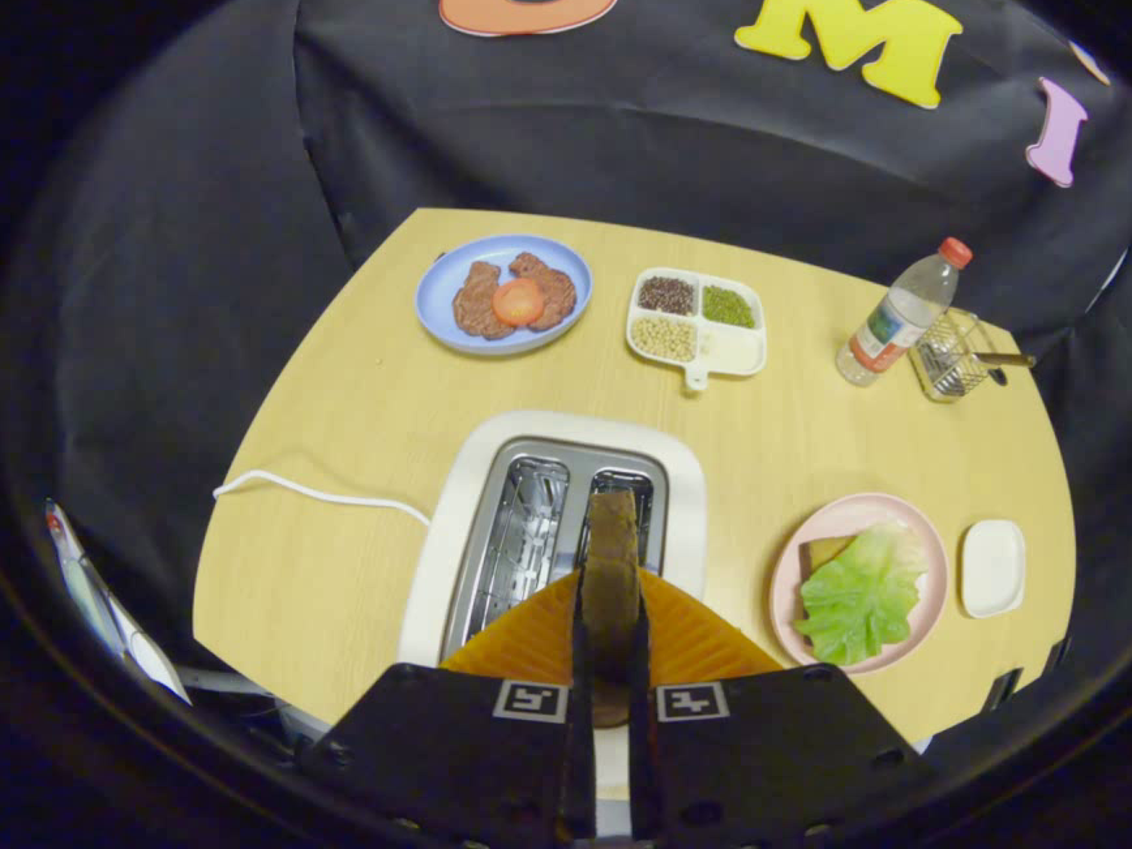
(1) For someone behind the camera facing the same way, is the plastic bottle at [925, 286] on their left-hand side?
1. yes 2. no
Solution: 2.
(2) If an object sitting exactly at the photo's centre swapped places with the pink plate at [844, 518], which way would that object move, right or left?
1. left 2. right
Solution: 2.
